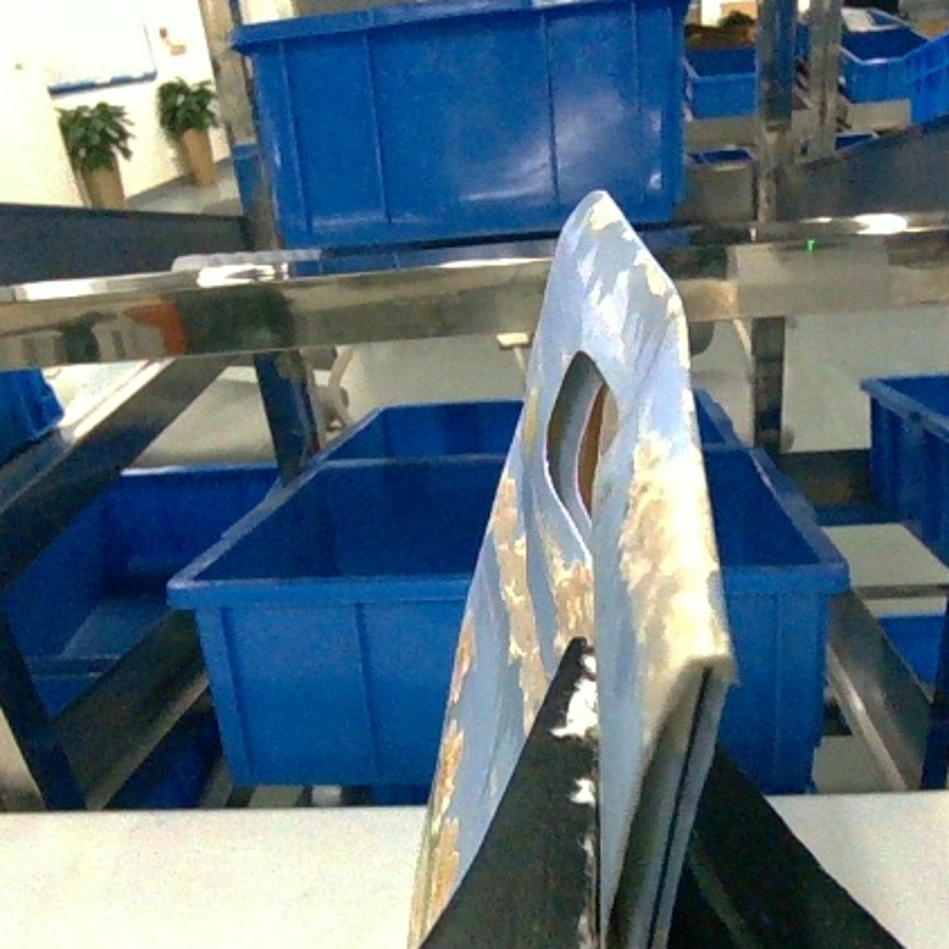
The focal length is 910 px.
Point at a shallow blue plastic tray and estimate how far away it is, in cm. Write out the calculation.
Position in the image: (385, 104)
Endpoints: (260, 135), (679, 98)
Size in the image = √((679 - 260)² + (135 - 98)²) = 421 px
True size ≈ 32.3 cm
Distance = focal length · true size / size in the image = 910 · 32.3 / 421 = 69.8 cm
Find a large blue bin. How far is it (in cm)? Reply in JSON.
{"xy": [369, 594], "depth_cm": 61.9}
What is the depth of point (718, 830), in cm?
7.0
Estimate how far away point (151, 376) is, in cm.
90.6
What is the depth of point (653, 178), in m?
0.694
